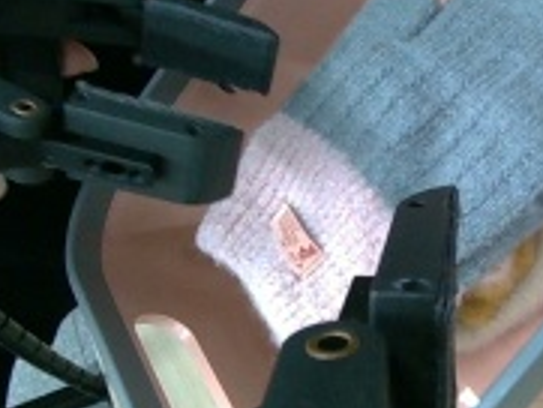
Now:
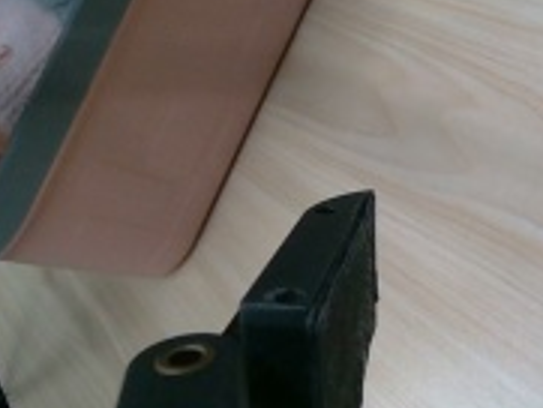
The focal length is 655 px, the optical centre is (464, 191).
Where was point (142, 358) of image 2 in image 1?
on the gripper
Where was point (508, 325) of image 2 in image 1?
out of view
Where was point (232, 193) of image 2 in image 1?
out of view
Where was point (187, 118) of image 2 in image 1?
out of view
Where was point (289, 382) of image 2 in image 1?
on the gripper
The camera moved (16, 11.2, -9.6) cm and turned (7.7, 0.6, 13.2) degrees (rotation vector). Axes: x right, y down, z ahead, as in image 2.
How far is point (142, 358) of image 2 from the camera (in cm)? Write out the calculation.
In image 1: it moves with the camera, so can't triangulate
Estimated depth ≈ 6.8 cm
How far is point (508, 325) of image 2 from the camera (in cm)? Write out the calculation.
In image 1: out of view, so can't triangulate
Estimated depth ≈ 19.8 cm
